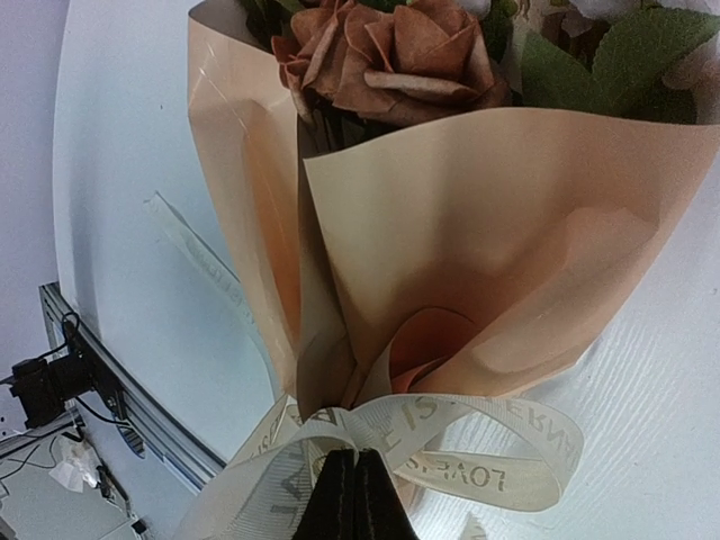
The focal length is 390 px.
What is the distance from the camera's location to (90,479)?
647mm

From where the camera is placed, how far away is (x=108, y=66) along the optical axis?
0.327m

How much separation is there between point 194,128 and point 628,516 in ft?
1.030

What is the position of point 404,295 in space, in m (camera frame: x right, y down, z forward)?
(0.016, 0.008, 0.119)

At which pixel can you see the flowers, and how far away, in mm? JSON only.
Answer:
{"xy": [388, 56], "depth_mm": 104}

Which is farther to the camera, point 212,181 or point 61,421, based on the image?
point 61,421

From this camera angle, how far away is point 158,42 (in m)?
0.273

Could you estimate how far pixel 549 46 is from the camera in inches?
3.54

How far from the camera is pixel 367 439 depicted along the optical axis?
0.327ft

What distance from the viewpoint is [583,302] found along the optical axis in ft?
0.264

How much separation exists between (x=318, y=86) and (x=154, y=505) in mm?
726

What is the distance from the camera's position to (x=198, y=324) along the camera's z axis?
31.8cm

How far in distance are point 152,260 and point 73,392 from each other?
0.300 meters

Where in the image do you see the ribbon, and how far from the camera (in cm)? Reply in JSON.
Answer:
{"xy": [484, 433], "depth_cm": 19.5}

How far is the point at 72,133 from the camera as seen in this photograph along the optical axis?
0.406m

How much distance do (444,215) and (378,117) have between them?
0.038 meters

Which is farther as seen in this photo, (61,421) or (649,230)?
(61,421)

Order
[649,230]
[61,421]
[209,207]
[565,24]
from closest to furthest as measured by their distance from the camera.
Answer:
[649,230] < [565,24] < [209,207] < [61,421]

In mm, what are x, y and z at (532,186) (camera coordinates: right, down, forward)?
(39, -18, 76)
